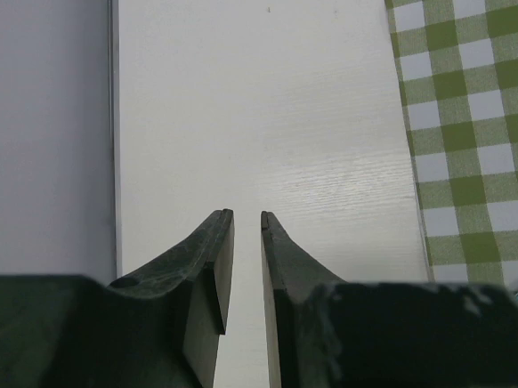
i need the depth for the green-and-white checked cloth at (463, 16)
Roughly is fine.
312 mm
Need the left-right offset of the green-and-white checked cloth wrt the fingertips. Roughly is fine.
189 mm to the right
